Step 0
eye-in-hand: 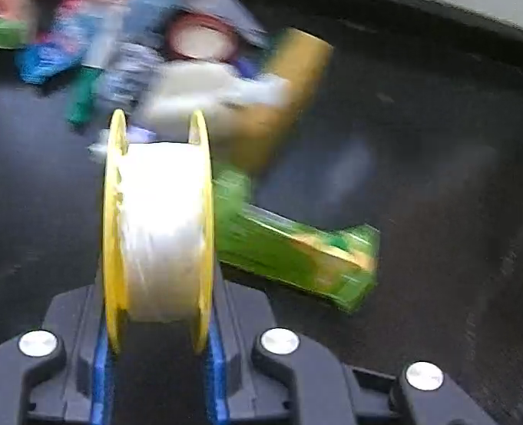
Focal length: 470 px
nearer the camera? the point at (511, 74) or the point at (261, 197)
point at (261, 197)
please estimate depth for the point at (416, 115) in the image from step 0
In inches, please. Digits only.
15.3
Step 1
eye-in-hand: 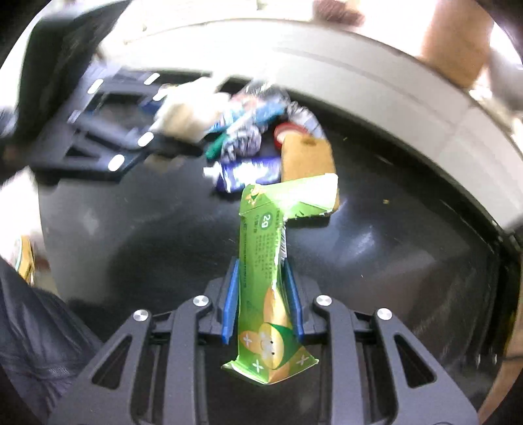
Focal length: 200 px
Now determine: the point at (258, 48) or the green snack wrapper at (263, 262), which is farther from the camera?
point at (258, 48)
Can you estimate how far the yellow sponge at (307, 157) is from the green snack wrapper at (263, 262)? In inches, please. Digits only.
6.5
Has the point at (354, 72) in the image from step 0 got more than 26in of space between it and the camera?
no
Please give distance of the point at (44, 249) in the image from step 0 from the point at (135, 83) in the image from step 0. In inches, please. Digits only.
5.4
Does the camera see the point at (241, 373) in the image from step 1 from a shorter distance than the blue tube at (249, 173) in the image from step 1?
yes
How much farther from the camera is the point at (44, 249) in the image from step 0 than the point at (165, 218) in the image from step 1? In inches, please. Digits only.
2.3
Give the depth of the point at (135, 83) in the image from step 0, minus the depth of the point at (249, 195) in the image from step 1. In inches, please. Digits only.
7.5
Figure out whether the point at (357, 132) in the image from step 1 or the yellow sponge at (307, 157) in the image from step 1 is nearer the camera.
yellow sponge at (307, 157) in the image from step 1
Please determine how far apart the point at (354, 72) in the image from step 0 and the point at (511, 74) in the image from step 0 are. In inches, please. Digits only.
7.4
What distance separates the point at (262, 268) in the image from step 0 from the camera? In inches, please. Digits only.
11.8
